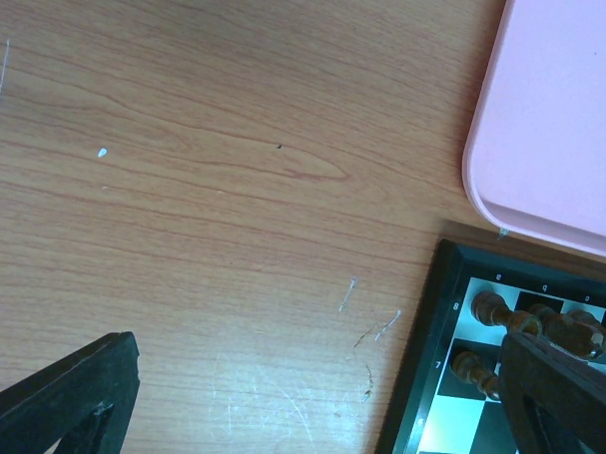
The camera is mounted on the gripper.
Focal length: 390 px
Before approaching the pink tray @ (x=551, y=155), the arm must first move 13.1 cm right and 1.1 cm up.
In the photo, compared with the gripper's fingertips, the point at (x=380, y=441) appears lower.
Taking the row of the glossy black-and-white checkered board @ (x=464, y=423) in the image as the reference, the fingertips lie above it.
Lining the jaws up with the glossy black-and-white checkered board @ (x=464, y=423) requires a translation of 7.9 cm right and 11.7 cm down.
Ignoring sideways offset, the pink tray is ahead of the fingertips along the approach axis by 14.0 cm.
